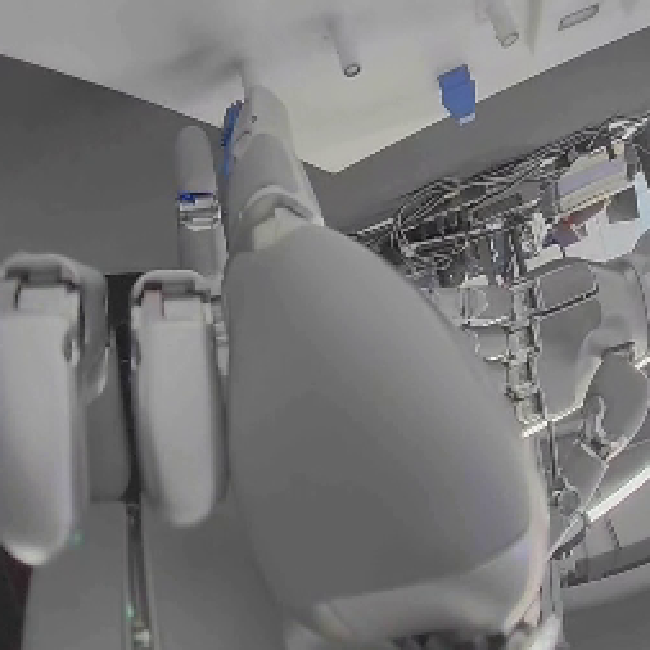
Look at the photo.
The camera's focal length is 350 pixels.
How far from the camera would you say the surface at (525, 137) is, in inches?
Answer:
Close to 14.2 inches.
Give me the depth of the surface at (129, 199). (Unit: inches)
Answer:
It's 8.2 inches away.
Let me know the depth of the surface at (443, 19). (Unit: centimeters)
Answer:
About 12.1 centimeters from the camera.
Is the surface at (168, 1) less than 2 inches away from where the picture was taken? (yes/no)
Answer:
No.
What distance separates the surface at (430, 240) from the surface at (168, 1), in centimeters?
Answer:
It's about 62.2 centimeters.
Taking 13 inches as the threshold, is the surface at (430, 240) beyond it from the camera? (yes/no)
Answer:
Yes.
